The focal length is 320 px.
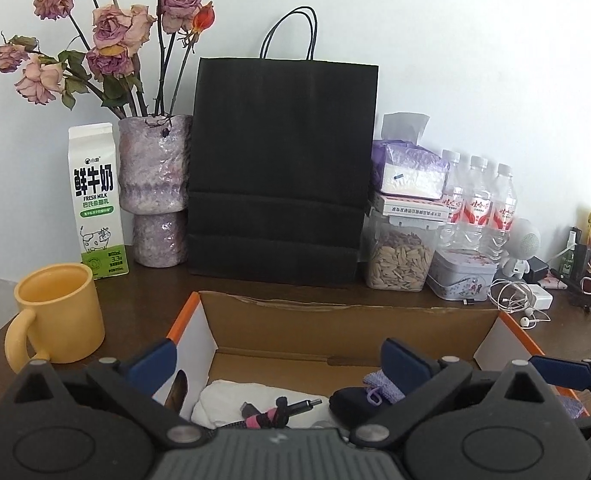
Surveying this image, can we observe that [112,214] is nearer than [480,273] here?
Yes

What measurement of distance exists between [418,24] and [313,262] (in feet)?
1.524

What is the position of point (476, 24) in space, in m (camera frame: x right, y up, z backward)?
(0.349, 0.419, -0.437)

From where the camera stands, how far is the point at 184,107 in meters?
0.494

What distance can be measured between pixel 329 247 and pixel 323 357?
18.6 centimetres

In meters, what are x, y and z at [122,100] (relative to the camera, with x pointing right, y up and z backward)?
(-0.252, 0.212, -0.394)

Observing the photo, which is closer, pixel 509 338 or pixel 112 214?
pixel 509 338

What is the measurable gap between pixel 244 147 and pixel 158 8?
0.757 ft

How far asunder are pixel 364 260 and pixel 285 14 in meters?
0.441

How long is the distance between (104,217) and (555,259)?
0.907m

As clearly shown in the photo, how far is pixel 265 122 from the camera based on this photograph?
42.0 cm

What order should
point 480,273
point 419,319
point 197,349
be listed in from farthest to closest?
point 480,273
point 419,319
point 197,349

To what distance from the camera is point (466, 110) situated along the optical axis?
497mm

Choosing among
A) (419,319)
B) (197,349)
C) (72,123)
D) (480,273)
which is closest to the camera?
(197,349)

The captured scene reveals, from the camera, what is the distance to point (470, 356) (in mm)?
319

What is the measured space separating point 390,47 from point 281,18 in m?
0.190

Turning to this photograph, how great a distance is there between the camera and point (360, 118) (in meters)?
0.403

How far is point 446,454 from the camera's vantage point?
1.84 inches

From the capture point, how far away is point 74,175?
1.192ft

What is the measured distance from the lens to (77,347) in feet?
0.846

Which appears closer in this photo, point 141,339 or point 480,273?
point 141,339

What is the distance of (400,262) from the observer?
46.3 cm

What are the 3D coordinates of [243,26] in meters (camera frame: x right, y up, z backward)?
(-0.083, 0.369, -0.458)
